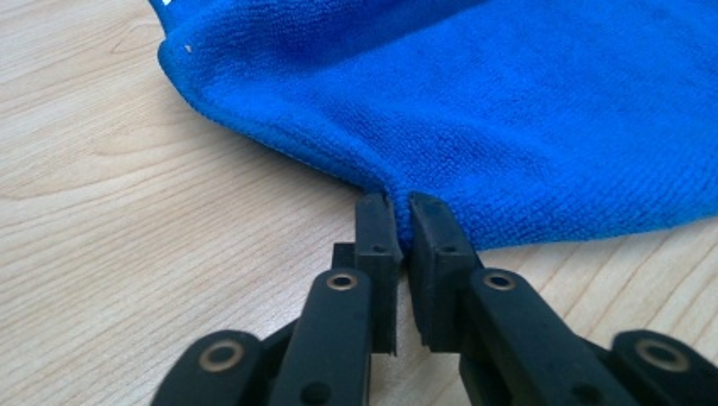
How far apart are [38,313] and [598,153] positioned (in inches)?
6.78

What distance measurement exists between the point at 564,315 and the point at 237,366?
92 millimetres

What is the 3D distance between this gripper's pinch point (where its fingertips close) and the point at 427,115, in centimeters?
3.9

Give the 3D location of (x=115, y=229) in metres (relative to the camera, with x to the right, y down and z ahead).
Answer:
(-0.078, 0.008, 0.116)

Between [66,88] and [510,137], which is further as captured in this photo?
[66,88]

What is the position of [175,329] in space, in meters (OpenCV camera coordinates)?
(-0.051, 0.035, 0.101)

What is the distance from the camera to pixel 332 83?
0.132 metres

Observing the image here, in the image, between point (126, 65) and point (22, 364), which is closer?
point (22, 364)

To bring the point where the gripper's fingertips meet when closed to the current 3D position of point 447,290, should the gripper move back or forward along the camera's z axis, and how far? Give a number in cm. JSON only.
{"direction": "back", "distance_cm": 3.8}

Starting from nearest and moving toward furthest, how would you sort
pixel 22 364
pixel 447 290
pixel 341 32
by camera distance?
1. pixel 447 290
2. pixel 22 364
3. pixel 341 32

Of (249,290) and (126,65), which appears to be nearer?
(249,290)

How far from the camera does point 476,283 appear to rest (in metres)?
0.070

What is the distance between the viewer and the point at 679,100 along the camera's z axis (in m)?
0.146

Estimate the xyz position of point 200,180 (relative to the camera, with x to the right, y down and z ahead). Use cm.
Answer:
(-5.5, -0.8, 12.6)

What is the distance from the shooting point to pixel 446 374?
0.097 m

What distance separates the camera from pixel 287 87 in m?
0.127

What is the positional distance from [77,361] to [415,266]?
0.305 ft

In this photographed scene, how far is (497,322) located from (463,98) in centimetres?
9.5

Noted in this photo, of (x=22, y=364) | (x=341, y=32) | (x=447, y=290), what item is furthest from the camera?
(x=341, y=32)

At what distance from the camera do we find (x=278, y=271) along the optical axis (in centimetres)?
11.0

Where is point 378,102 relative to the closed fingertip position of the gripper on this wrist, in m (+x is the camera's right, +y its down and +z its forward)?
(-0.003, -0.042, 0.013)

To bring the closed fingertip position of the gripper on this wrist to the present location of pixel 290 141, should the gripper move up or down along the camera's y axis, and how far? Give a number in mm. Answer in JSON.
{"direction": "up", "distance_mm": 24}

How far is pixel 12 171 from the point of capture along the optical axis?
0.126m

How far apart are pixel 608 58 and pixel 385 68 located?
9.9 centimetres

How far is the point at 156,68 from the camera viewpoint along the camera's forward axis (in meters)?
0.153

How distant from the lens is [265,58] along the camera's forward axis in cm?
12.4

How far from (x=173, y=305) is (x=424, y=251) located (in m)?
0.074
